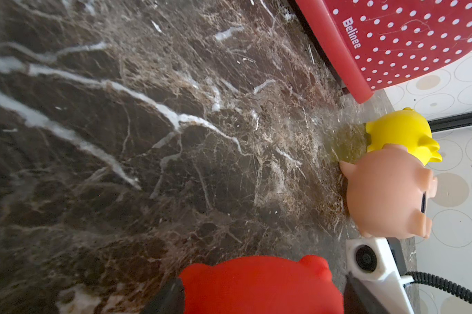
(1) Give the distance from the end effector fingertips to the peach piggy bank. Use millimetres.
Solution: The fingertips are 241 mm from the peach piggy bank.
